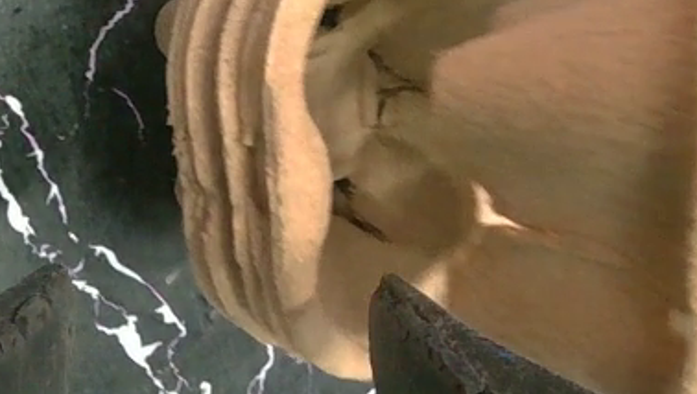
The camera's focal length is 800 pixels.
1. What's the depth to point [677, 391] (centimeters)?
14.0 centimeters
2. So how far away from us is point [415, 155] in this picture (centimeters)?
20.3 centimeters
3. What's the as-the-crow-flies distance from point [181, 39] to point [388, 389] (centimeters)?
7.9 centimeters
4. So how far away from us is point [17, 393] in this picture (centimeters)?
10.4 centimeters
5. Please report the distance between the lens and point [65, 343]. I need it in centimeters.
13.8 centimeters
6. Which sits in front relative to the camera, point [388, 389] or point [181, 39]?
point [388, 389]
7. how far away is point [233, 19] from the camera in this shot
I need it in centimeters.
14.6 centimeters
